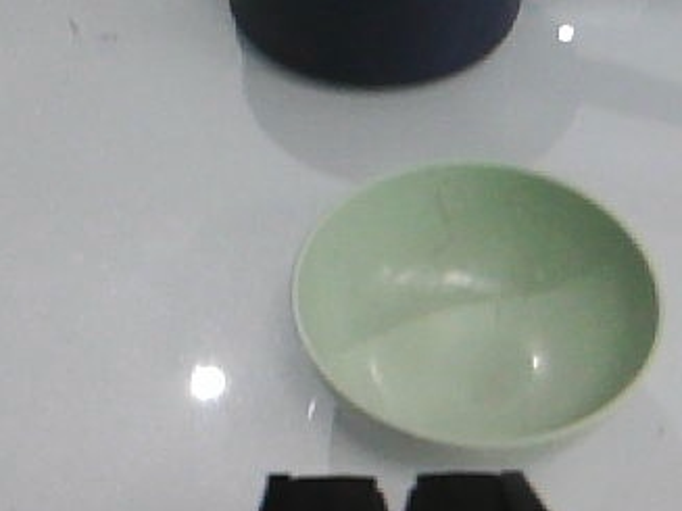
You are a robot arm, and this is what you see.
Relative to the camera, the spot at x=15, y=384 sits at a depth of 41.4 cm.
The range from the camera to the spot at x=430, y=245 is 43.8 cm.
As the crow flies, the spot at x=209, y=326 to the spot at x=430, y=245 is 10.0 cm.
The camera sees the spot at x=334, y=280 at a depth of 41.7 cm.
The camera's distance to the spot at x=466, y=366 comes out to 41.9 cm.
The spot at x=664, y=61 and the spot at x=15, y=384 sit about 36.0 cm from each other.
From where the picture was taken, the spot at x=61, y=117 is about 51.6 cm away.
